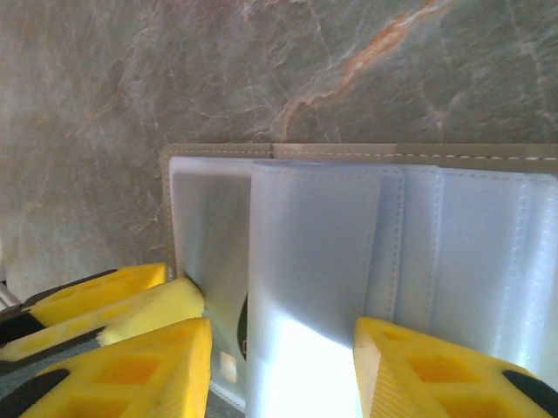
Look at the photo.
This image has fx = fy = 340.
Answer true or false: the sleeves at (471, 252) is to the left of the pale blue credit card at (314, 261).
false
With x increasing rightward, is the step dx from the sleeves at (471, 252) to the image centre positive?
no
